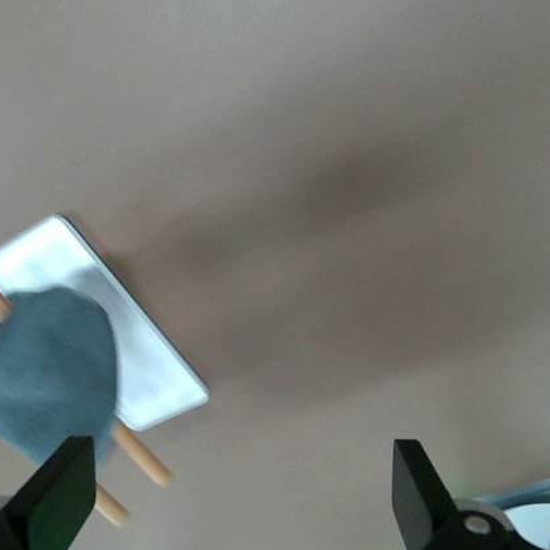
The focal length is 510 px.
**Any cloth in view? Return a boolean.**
True

